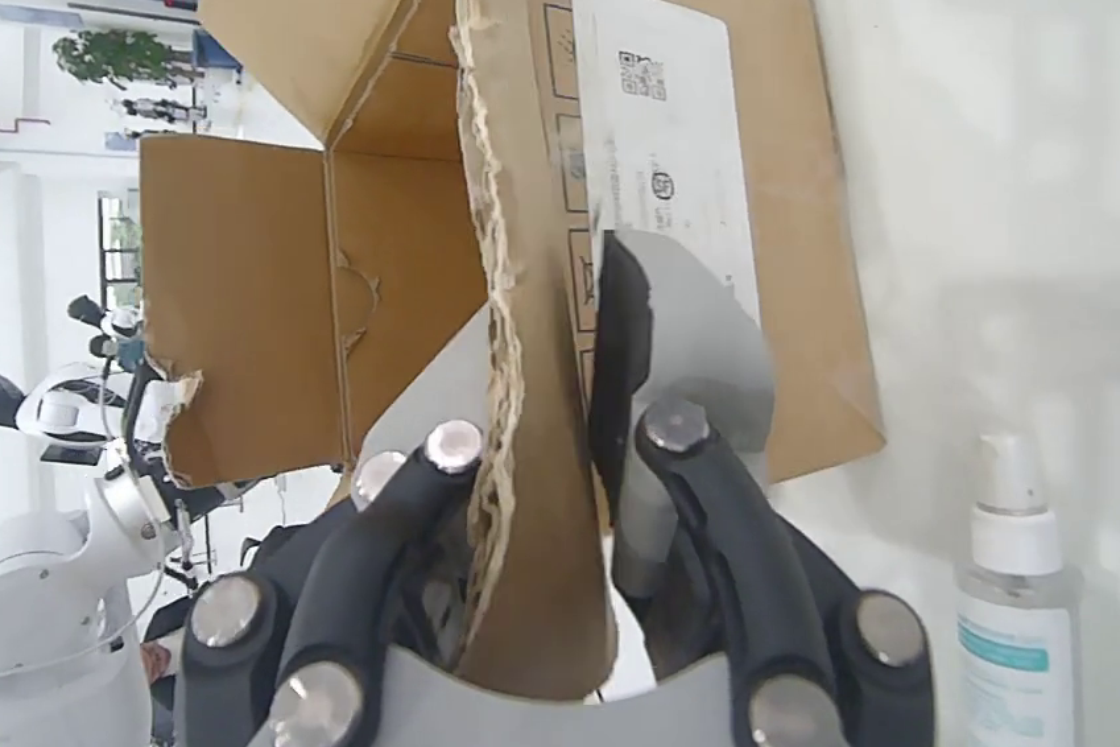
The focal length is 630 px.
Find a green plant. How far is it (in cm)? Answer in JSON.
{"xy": [98, 54], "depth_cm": 525.4}
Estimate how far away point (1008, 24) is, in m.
0.217
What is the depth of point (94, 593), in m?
0.411
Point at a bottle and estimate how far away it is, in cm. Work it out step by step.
Location: (1019, 597)
Edge pixels: (962, 648), (1078, 646)
Size in the image = √((1078 - 962)² + (648 - 646)²) = 116 px
True size ≈ 3.5 cm
Distance from the camera = focal length · true size / size in the image = 630 · 3.5 / 116 = 19.0 cm
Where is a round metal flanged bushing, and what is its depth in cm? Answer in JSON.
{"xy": [220, 615], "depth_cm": 6.8}
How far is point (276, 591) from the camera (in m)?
0.072
